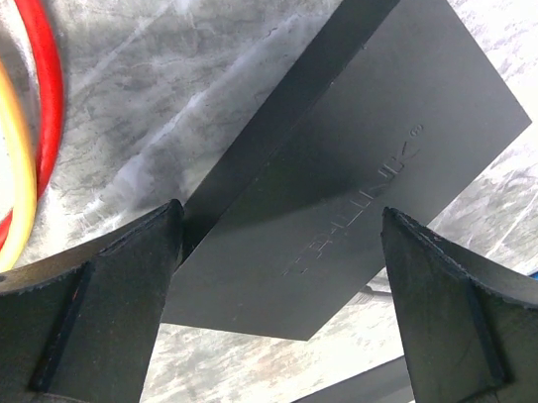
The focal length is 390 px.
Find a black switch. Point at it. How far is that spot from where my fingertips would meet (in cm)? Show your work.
Where the fingertips would meet: at (281, 214), depth ≈ 14.9 cm
Black switch: at (358, 155), depth ≈ 14.1 cm
Forward = object depth − fingertip depth = 14.1 − 14.9 = -0.8 cm
Right of the fingertips ≈ 2.8 cm
Down from the fingertips ≈ -2.2 cm
Distance = √(forward² + right² + down²) = √((-0.8)² + 2.8² + (-2.2)²) = 3.6 cm
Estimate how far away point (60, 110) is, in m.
0.116
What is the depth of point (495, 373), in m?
0.066
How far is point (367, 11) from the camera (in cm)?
12.0
